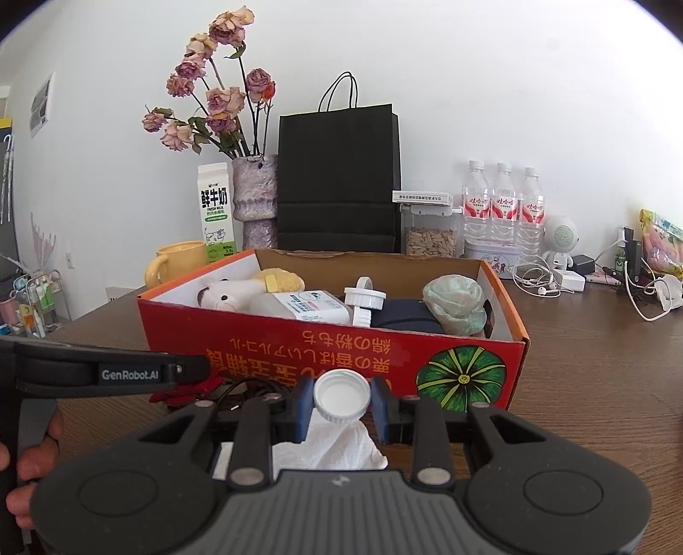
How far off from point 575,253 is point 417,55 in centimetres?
58.3

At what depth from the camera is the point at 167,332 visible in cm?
25.8

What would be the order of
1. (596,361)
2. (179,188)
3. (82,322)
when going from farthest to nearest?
(179,188), (82,322), (596,361)

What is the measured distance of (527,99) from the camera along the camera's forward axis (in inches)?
19.72

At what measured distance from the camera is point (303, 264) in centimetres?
44.4

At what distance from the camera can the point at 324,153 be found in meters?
0.589

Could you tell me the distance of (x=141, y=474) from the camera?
4.8 centimetres

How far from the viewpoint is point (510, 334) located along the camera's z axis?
7.93 inches

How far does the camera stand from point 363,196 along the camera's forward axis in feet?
1.943

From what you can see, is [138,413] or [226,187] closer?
[138,413]

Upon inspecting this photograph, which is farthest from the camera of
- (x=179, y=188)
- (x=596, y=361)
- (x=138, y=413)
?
(x=179, y=188)

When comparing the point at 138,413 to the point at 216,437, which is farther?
the point at 138,413

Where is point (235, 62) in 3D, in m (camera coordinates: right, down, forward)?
(-0.297, -0.684, 0.649)

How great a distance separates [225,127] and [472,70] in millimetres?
556

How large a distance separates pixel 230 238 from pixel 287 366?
20.95 inches

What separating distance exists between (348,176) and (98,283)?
4.165 feet

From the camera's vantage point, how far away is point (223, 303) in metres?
0.310

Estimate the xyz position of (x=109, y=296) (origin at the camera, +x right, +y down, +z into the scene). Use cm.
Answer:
(-103.5, -5.2, 113.7)

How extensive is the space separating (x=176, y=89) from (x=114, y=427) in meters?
0.711

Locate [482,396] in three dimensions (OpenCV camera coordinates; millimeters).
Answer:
(93, 58, 191)

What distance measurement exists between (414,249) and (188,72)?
59.1 centimetres

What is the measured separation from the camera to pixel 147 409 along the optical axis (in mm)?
221

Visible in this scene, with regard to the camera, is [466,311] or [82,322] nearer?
[466,311]
